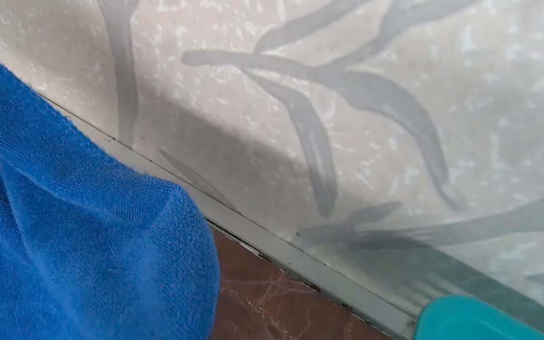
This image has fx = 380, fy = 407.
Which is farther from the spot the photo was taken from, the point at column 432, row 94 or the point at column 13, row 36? the point at column 13, row 36
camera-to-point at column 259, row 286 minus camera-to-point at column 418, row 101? 9.4 cm
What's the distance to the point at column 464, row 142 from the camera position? 25.1 cm
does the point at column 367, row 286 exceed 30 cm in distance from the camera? yep
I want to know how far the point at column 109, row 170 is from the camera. 14.9 cm
